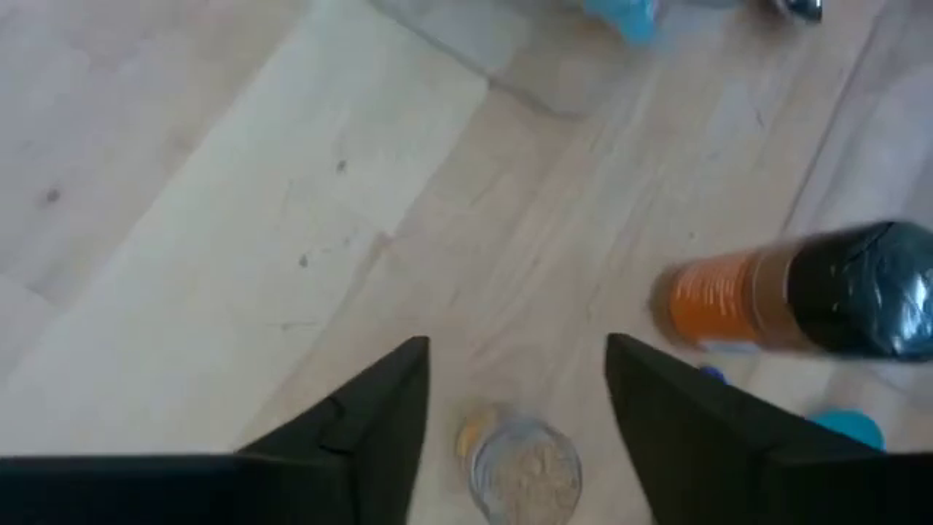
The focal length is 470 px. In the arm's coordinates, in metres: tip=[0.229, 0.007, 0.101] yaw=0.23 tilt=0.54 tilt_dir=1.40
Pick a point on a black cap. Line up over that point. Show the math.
Black cap: at (860, 292)
Where the gripper would land: (439, 344)
Offset right in the image: about 0.105 m
Offset up in the image: about 0.015 m
Image right, in the arm's axes = (cos(yaw), sin(yaw)) = (cos(0.23), sin(0.23)) = (0.974, 0.228)
Image up, in the arm's axes = (-sin(yaw), cos(yaw)) = (-0.228, 0.974)
Move = offset right * image right + offset up * image up = 0.105 * (0.974, 0.228) + 0.015 * (-0.228, 0.974) = (0.099, 0.039) m
Goal = tip + move = (0.229, 0.007) + (0.099, 0.039) = (0.328, 0.046) m
Length of the move = sqrt(0.099^2 + 0.039^2) = 0.106 m
Lined up to begin with (within 0.02 m)? 0.106 >= 0.02, so no
